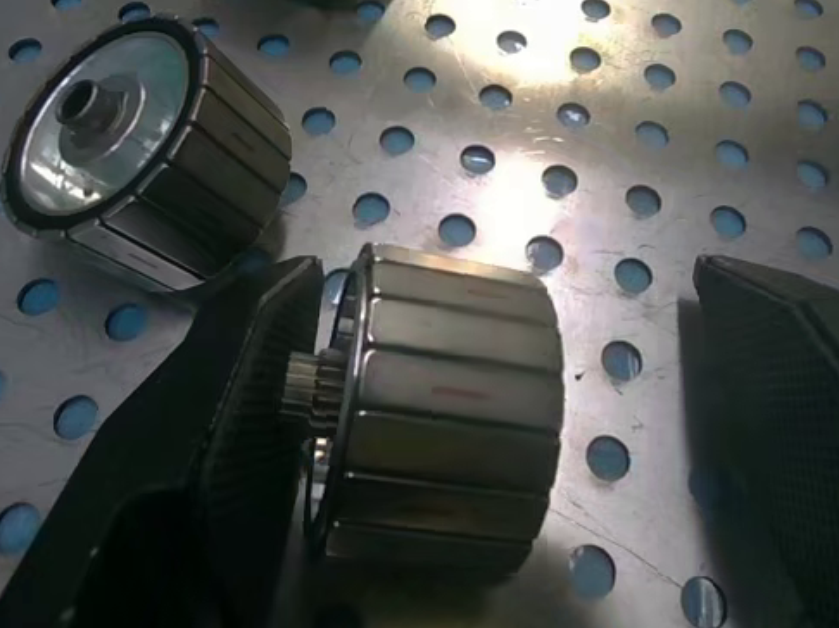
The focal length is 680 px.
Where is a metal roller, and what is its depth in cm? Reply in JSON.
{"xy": [147, 157], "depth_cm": 9.0}
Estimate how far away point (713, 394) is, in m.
0.10
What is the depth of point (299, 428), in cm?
8.6
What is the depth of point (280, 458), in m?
0.08
